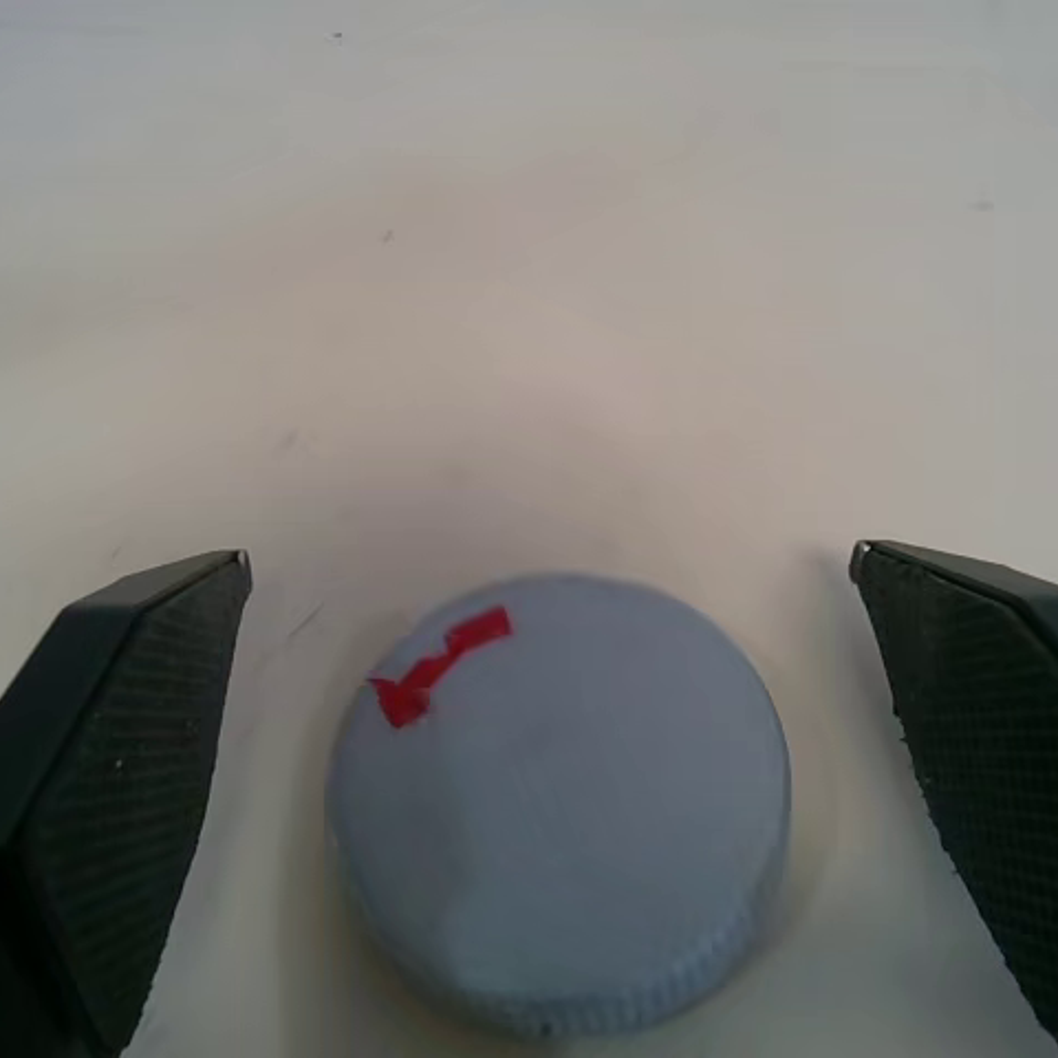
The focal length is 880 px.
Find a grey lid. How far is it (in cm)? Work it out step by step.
Position in the image: (558, 801)
Edge pixels: (327, 805), (790, 805)
Span in pixels = 790 − 327 = 463 px
True span ≈ 4.2 cm
Depth = focal length × true span / span in pixels = 880 × 4.2 / 463 = 8.0 cm
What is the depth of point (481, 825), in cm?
7.6
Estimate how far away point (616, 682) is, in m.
0.084
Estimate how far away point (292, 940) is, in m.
0.085
